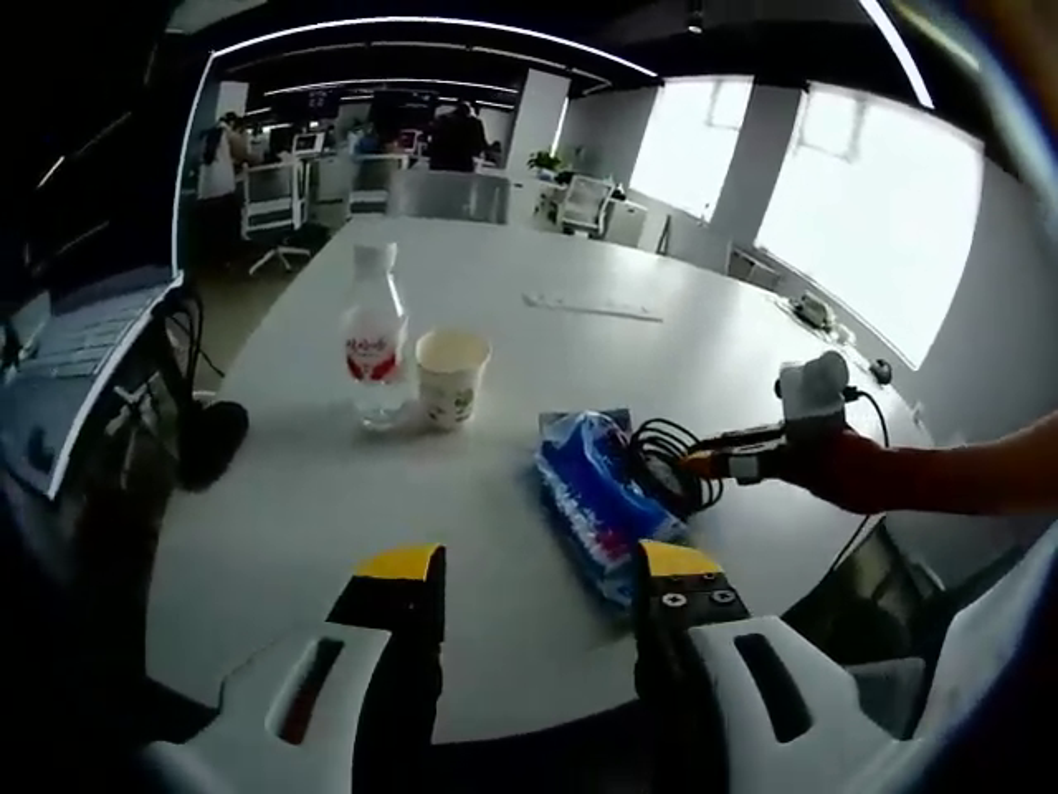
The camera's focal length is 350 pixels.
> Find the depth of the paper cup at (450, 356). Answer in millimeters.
329 mm
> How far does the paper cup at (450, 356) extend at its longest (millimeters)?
95 mm
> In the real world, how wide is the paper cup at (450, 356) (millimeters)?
52 mm
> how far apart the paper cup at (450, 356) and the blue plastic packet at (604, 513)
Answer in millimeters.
201 mm
